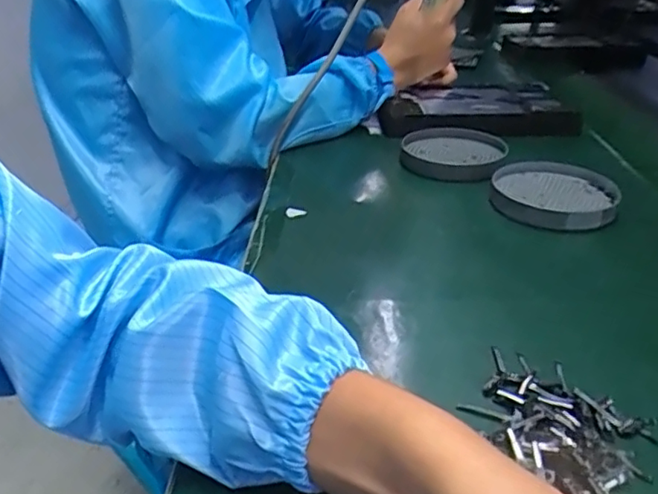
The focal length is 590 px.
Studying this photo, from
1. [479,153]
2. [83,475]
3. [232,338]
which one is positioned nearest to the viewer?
[232,338]

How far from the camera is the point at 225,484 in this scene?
0.907 ft

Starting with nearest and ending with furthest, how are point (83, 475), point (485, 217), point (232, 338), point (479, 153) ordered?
point (232, 338) < point (485, 217) < point (479, 153) < point (83, 475)

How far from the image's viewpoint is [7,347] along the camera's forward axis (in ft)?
0.947

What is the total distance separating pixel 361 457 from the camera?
0.750 ft

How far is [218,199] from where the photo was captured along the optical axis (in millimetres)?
758

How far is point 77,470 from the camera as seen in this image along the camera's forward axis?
1186 mm

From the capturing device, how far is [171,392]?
0.905 feet

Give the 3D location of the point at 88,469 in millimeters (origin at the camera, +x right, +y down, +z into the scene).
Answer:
(-491, 455, 1196)

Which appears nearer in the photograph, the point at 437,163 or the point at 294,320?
the point at 294,320

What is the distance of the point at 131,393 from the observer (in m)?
0.272

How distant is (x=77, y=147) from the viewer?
2.378 ft

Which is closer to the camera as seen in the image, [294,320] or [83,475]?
[294,320]

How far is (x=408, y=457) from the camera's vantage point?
0.211m

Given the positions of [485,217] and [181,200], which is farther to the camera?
[181,200]

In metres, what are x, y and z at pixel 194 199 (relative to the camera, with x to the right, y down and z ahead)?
(-0.178, -0.064, 0.778)

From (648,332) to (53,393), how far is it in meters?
0.466

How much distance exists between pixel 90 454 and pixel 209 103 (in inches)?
35.42

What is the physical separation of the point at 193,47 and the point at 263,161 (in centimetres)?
14.8

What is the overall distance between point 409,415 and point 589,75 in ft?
3.944

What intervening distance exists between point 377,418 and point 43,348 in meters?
0.172

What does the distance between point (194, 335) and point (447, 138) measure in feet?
1.654

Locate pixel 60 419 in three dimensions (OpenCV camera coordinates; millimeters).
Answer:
(-139, 90, 305)
